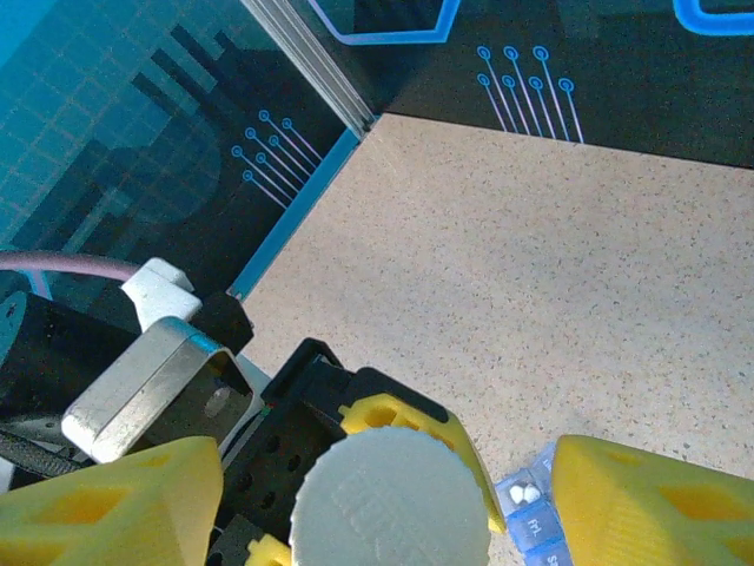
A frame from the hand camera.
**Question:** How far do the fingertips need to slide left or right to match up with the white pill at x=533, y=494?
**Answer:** 12.6 centimeters to the right

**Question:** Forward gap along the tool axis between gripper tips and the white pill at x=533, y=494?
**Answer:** roughly 19.8 centimeters

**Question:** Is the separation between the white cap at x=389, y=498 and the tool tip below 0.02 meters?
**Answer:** yes

